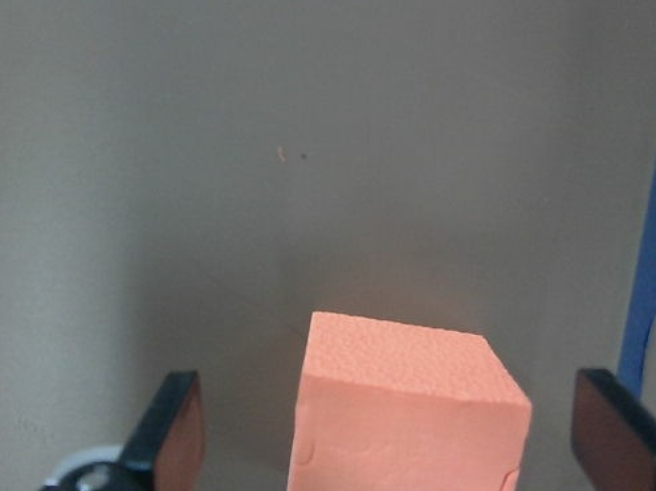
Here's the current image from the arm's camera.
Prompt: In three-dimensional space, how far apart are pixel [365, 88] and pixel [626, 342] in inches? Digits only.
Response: 4.9

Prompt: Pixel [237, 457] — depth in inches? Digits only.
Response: 8.8

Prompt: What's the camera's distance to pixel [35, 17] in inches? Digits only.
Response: 7.9

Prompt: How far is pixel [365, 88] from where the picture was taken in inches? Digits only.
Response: 8.0

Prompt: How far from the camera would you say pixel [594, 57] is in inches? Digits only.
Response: 7.8

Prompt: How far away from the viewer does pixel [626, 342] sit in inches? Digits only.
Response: 8.4

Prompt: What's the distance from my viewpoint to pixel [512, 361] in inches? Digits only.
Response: 8.5

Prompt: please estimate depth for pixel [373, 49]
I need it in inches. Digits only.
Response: 7.9

